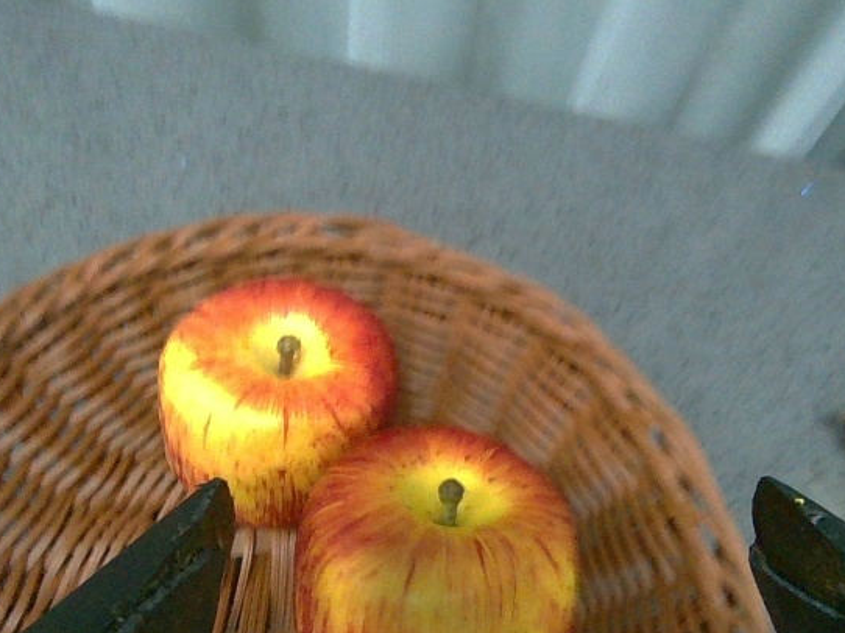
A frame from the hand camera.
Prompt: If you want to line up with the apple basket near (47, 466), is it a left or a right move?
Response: left

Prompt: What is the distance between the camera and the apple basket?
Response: 19.1 cm

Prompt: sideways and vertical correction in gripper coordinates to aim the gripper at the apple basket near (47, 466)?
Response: 12.6 cm to the left, 5.5 cm down

